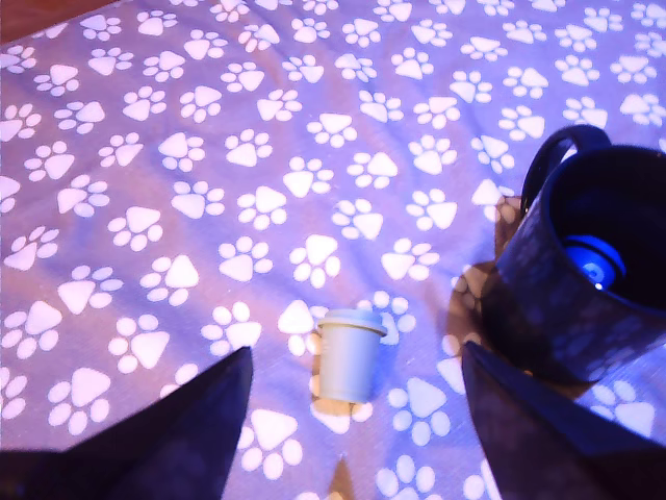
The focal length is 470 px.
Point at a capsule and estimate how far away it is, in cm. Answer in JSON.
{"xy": [593, 263], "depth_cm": 23.3}
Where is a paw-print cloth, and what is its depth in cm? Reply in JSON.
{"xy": [208, 157], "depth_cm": 32.1}
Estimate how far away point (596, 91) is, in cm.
35.2
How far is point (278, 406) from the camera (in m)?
0.243
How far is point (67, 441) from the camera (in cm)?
23.5
